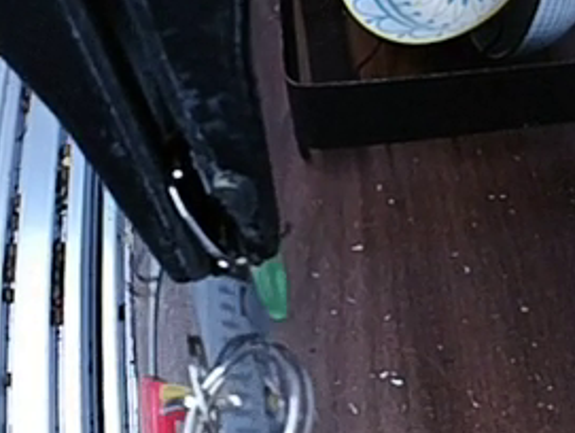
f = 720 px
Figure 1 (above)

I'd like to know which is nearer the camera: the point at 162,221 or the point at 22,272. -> the point at 162,221
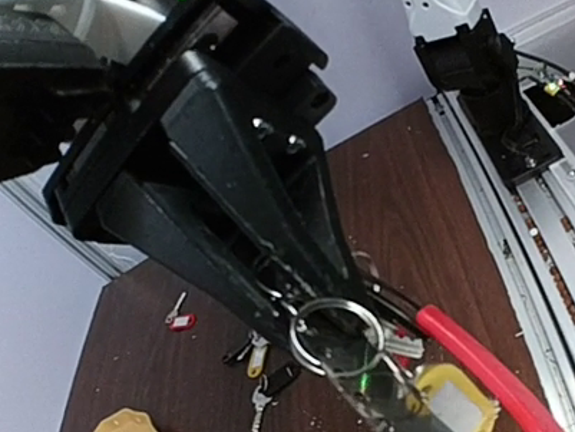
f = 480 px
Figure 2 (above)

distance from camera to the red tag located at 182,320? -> 65.5 cm
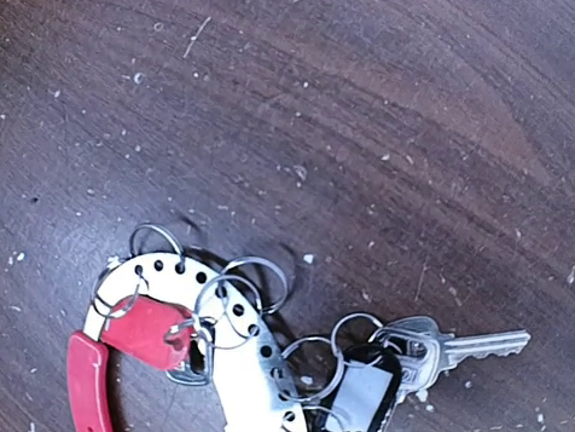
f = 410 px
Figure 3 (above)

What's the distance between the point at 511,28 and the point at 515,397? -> 13.1 cm
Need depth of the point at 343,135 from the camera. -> 13.2 cm
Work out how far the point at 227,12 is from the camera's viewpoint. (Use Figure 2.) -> 13.1 cm
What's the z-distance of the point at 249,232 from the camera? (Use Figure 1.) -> 10.6 cm
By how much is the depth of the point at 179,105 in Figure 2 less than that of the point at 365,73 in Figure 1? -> 27.3 cm
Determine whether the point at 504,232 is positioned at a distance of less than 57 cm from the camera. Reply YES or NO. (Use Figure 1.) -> YES
